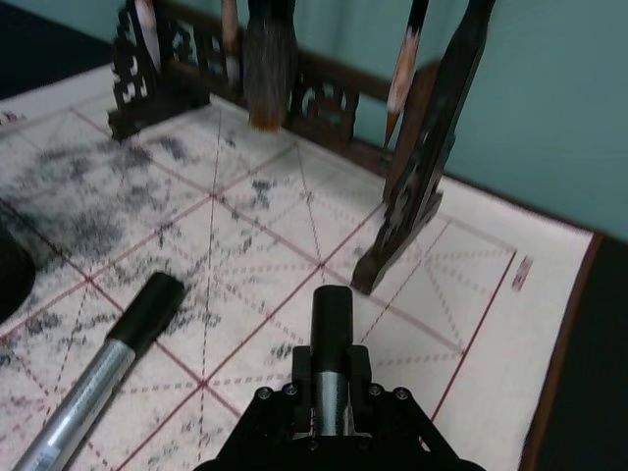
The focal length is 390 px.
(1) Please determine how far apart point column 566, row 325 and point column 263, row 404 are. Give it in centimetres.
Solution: I get 19.7cm.
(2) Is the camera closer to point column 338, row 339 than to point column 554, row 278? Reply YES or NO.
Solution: YES.
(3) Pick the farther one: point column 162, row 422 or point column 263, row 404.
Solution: Probably point column 162, row 422.
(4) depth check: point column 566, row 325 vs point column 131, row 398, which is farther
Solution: It would be point column 566, row 325.
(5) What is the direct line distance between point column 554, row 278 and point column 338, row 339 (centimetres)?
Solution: ~18.2cm
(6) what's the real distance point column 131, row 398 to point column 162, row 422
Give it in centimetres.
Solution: roughly 2.0cm
